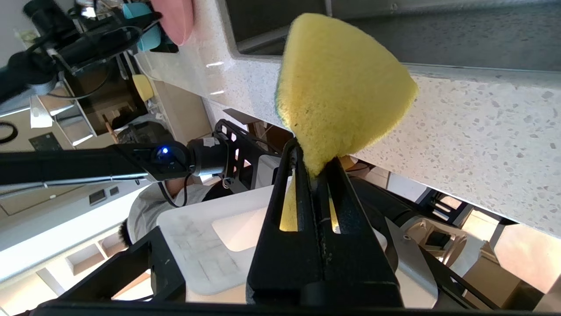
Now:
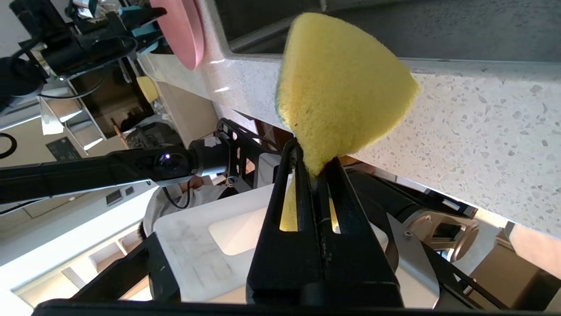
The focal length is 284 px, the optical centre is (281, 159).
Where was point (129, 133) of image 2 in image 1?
[121, 131]
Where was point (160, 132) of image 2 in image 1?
[153, 131]
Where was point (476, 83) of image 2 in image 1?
[490, 88]
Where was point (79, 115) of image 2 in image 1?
[70, 109]
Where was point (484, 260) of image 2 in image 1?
[468, 272]
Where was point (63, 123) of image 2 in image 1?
[53, 116]
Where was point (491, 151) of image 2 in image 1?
[500, 153]
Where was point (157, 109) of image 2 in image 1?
[151, 108]
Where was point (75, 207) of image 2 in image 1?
[55, 205]
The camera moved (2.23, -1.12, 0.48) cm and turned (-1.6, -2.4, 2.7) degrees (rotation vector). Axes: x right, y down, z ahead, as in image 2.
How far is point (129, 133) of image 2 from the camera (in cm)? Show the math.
Same point in image 1: (121, 131)
Lens distortion: small
Corrected for the turn = (121, 131) rotated by (1.6, 2.4, -2.7) degrees = (135, 131)
Parallax in x = 135 − 129 = 6 px, too small to triangulate
Depth by eye ≈ 141.3 cm
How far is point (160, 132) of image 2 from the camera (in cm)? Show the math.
Same point in image 1: (153, 131)
Lens distortion: small
Corrected for the turn = (153, 131) rotated by (1.6, 2.4, -2.7) degrees = (165, 129)
Parallax in x = 165 − 160 = 5 px, too small to triangulate
Depth by eye ≈ 137.4 cm
